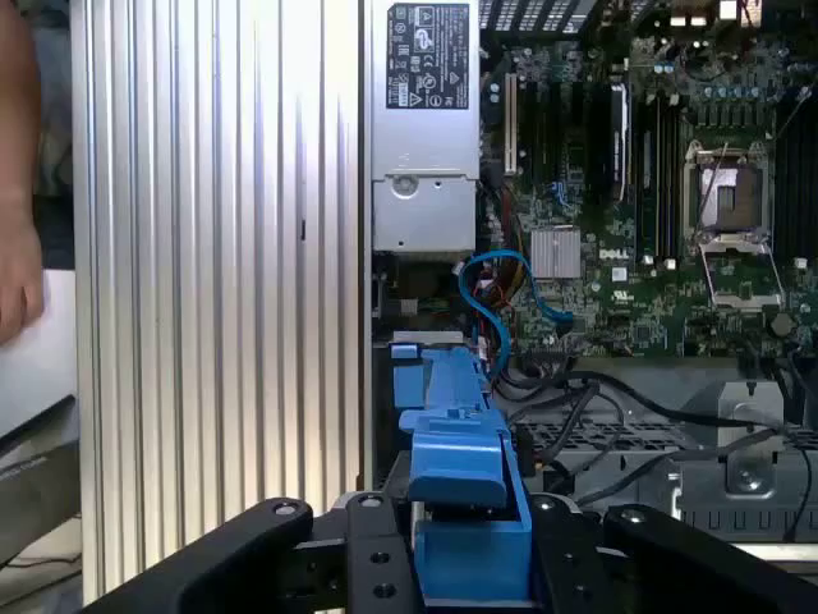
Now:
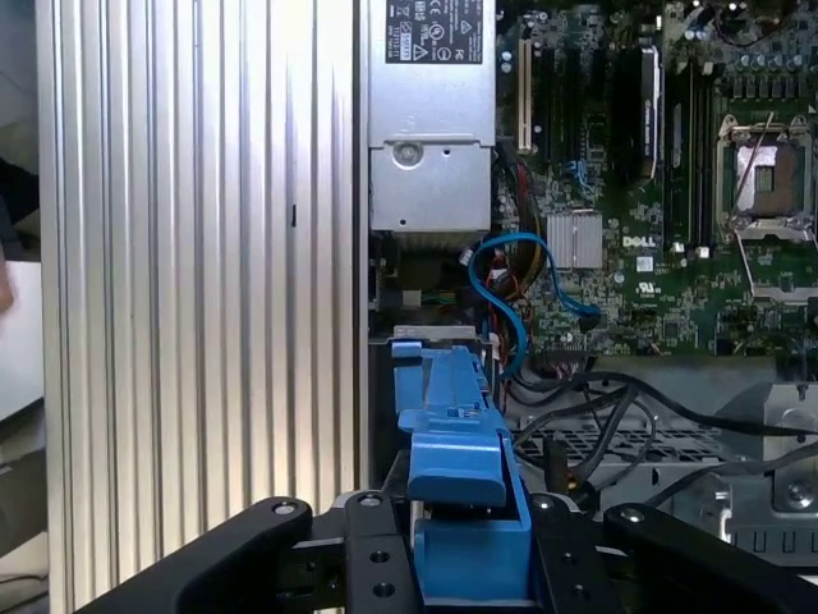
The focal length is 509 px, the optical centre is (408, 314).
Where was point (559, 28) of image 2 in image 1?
[542, 63]
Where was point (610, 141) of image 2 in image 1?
[587, 164]
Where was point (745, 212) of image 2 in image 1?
[709, 228]
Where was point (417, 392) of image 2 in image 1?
[417, 391]
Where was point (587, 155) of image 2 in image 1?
[567, 176]
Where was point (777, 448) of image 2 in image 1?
[729, 437]
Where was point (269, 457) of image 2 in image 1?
[280, 448]
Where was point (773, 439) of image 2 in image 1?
[726, 429]
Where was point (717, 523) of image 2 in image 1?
[670, 501]
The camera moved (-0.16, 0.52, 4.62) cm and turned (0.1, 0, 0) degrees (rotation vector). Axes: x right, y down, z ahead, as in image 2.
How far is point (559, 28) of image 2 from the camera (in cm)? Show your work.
Match in image 1: (542, 63)
Lens distortion: small
Corrected for the turn = (542, 63) rotated by (-0.1, 0, 0) degrees = (542, 64)
Disparity in y = 64 − 28 = 36 px
Pixels from centre = 64 − 314 = -250 px
Depth = (focal length × move down − pixels from centre × move ahead) ÷ disparity = (509 × 0.52 − (-250) × 4.62) ÷ 36 = (264.68 − (-1155)) ÷ 36 = 1419.68 ÷ 36 = 39.4 cm
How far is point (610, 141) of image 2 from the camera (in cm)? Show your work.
Match in image 1: (587, 164)
Lens distortion: small
Corrected for the turn = (587, 164) rotated by (-0.1, 0, 0) degrees = (587, 165)
Disparity in y = 165 − 141 = 24 px
Pixels from centre = 165 − 314 = -149 px
Depth = (focal length × move down − pixels from centre × move ahead) ÷ disparity = (509 × 0.52 − (-149) × 4.62) ÷ 24 = (264.68 − (-688.38)) ÷ 24 = 953.06 ÷ 24 = 39.7 cm
